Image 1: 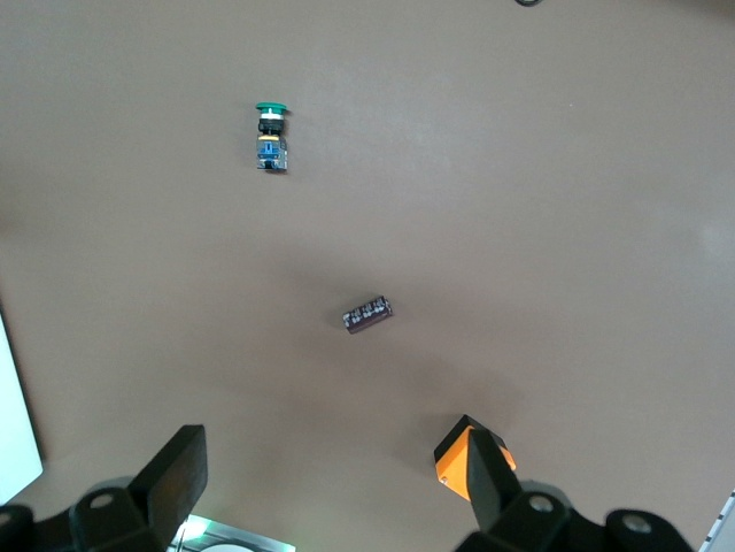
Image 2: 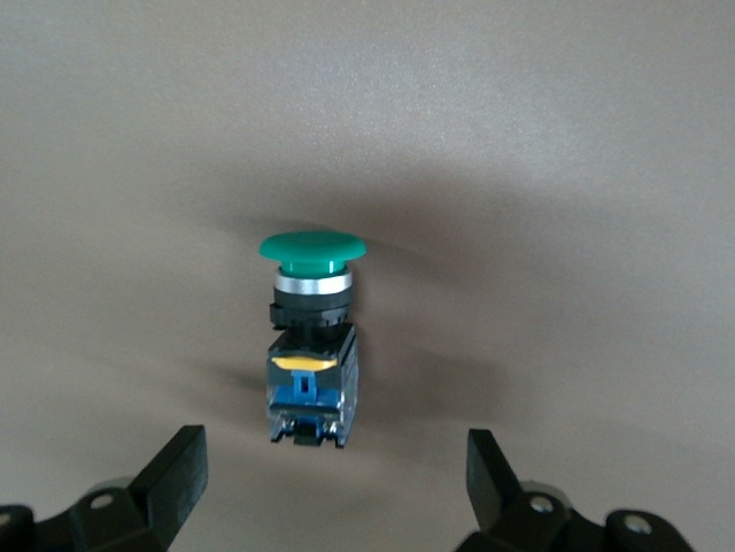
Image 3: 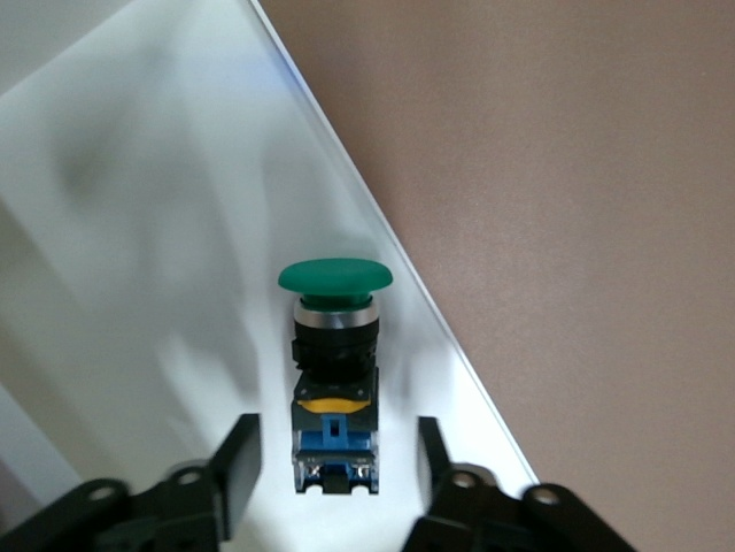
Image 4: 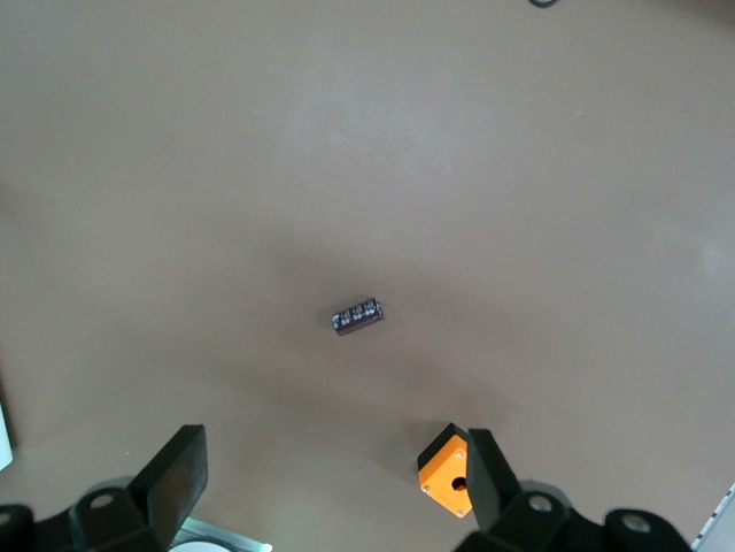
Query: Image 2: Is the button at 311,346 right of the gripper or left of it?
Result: left
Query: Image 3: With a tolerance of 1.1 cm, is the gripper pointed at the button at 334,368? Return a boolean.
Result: False
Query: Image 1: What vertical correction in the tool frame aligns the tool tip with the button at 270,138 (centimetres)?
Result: up by 18.2
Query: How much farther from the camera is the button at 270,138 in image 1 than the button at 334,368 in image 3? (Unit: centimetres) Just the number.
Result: 36.7
